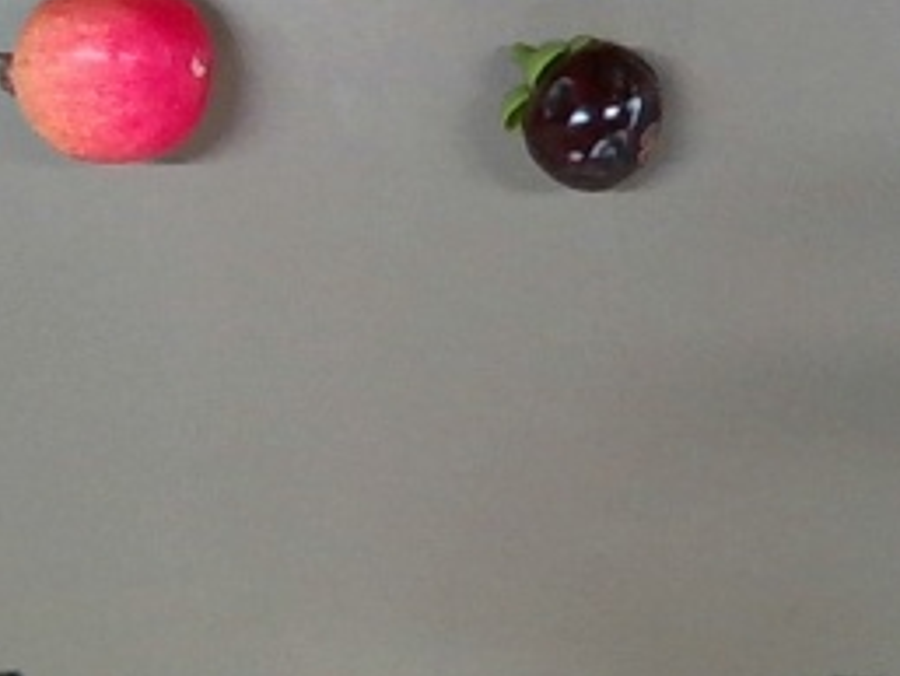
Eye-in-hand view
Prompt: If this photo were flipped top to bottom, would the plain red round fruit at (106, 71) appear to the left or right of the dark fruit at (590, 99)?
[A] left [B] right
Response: [A]

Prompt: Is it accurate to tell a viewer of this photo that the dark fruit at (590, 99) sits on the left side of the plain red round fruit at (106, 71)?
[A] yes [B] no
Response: [B]

